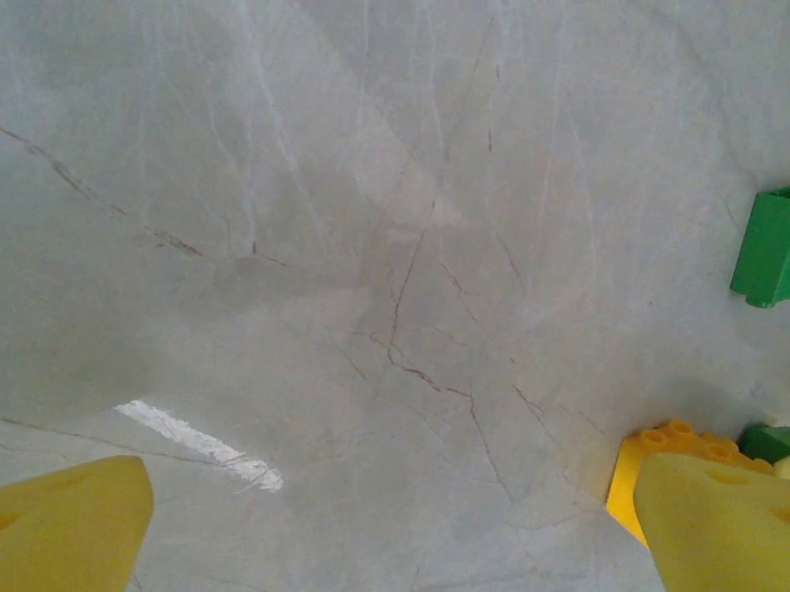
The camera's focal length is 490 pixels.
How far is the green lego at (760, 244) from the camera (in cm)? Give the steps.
Real span: about 4.3 cm
Endpoints: (760, 193), (760, 307)
Apparent span = 307 - 193 = 114 px
Depth = focal length * real span / apparent span = 490 * 4.3 / 114 = 18.5 cm
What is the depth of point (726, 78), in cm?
14.4
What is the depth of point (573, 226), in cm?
14.1
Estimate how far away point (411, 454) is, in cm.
15.0
